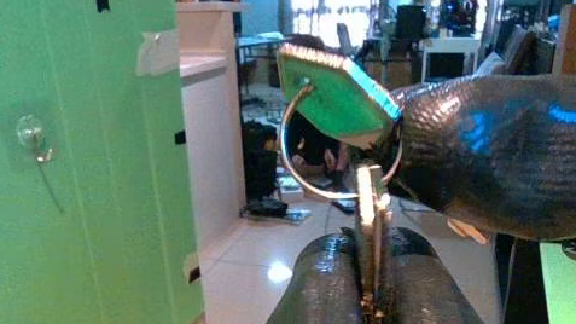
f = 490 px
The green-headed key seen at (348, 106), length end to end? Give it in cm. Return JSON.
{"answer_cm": 2.1}
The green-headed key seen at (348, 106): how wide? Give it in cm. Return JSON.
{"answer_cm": 1.2}
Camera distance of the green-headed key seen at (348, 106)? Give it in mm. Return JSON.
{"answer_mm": 77}
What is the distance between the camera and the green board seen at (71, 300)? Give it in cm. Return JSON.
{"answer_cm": 41.9}
